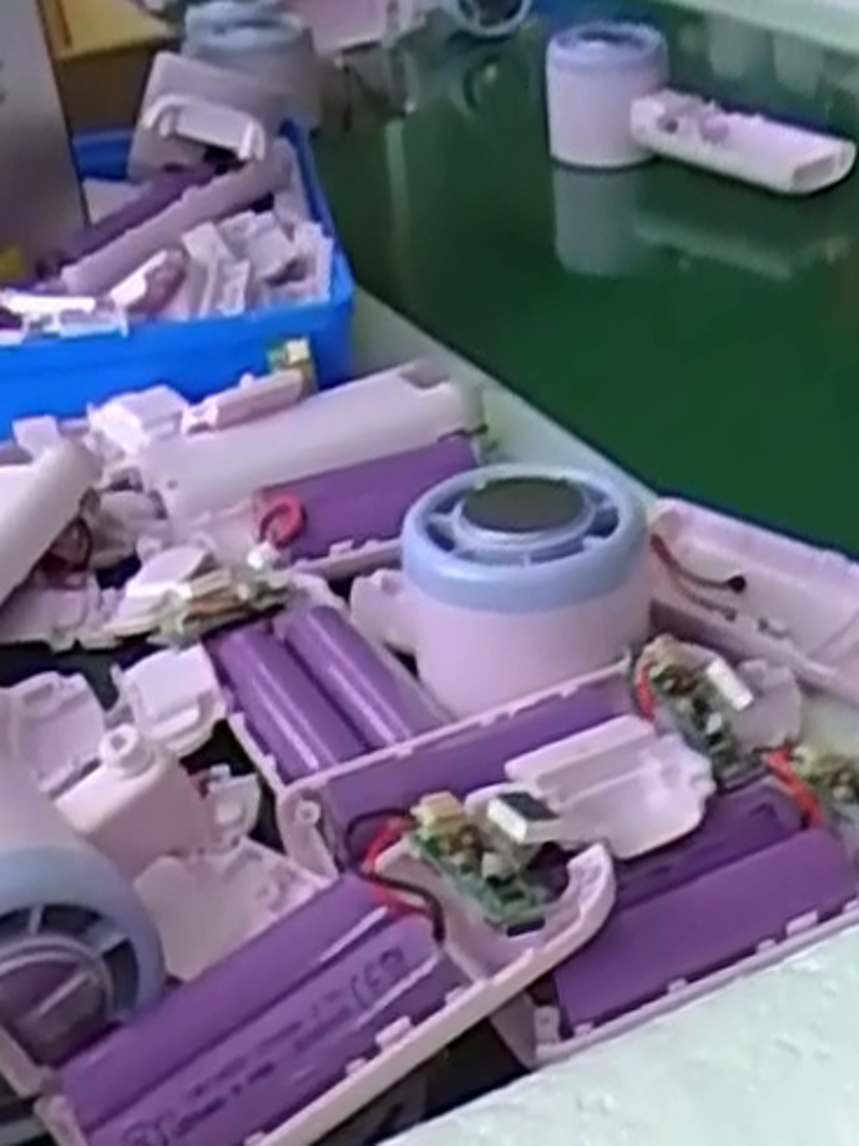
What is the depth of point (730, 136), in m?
0.733
